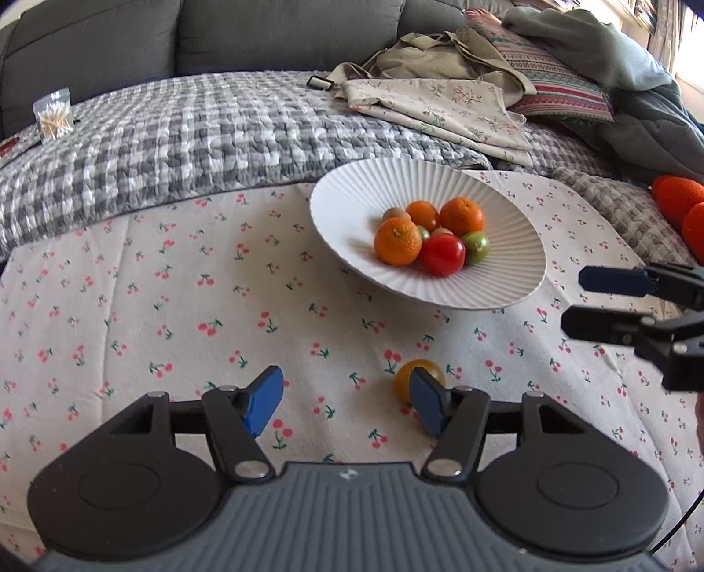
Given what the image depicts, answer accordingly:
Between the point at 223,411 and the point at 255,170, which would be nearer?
the point at 223,411

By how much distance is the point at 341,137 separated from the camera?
364 mm

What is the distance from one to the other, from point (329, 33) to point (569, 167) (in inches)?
24.49

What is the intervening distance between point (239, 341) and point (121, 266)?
148mm

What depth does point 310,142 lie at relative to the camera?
350 mm

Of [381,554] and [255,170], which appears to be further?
[255,170]

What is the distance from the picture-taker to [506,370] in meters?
0.217

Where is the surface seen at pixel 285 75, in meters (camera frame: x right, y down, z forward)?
(-0.141, -0.502, 0.613)

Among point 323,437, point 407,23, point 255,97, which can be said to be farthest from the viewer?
point 407,23

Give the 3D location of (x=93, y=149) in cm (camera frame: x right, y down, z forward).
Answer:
(-30.3, -17.4, 27.3)

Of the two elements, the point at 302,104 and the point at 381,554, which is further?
the point at 302,104

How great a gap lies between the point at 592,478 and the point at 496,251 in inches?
10.38

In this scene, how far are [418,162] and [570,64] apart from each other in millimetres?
585

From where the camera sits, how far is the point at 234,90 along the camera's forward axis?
462mm

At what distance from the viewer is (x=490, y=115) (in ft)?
1.576

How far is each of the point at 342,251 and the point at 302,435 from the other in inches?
4.89

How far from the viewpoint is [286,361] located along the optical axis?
20.7cm

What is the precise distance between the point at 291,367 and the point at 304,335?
0.025m

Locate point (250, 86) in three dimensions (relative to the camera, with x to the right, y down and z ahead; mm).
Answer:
(-187, -404, 518)

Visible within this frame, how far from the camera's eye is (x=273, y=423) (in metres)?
0.179

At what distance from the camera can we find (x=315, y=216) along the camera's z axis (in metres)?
0.246

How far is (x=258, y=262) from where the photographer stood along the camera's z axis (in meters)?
0.263

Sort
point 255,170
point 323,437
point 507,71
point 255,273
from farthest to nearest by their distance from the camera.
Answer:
point 507,71, point 255,170, point 255,273, point 323,437
